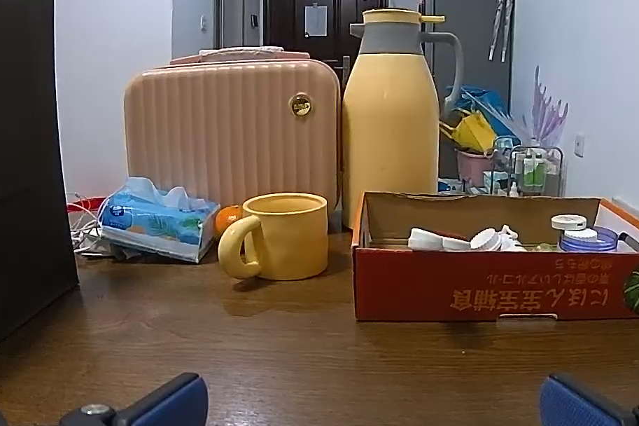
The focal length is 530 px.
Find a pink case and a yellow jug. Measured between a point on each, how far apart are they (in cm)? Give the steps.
Pink case: at (220, 130), depth ≈ 67.5 cm
Yellow jug: at (390, 102), depth ≈ 68.0 cm
Gap across the image ≈ 23.3 cm
Depth gap = 68.0 − 67.5 = 0.5 cm
Distance = √(gap across the image² + depth gap²) = √(23.3² + 0.5²) = 23.3 cm
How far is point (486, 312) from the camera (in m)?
0.473
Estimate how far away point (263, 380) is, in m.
0.381
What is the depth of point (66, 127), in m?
2.745
